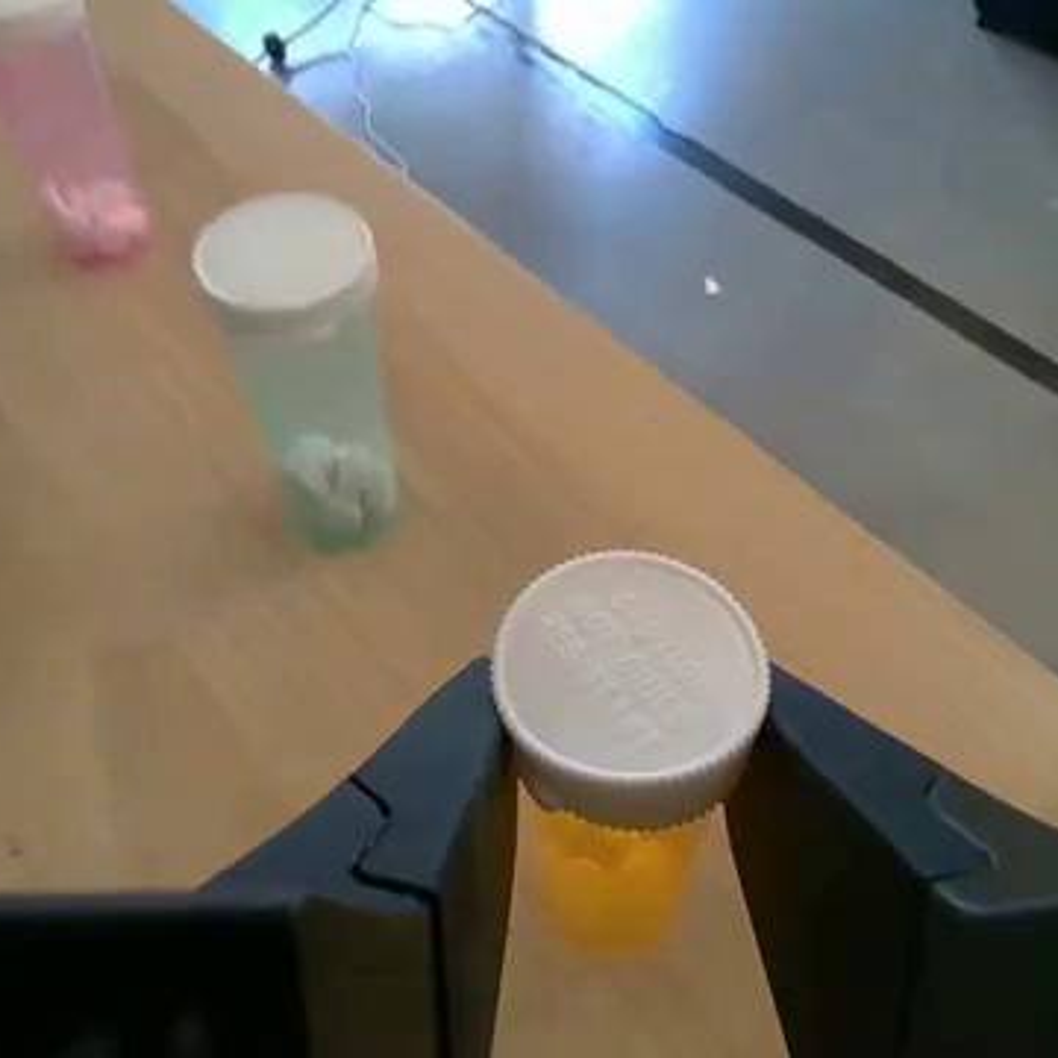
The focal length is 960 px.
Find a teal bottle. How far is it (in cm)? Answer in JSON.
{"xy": [304, 362], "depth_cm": 14.3}
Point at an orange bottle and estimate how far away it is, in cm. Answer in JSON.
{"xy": [612, 792], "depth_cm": 8.4}
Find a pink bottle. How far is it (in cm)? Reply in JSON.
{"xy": [51, 116], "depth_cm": 20.1}
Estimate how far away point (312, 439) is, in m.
0.16
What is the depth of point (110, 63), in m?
0.28
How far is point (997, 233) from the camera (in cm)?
183.3
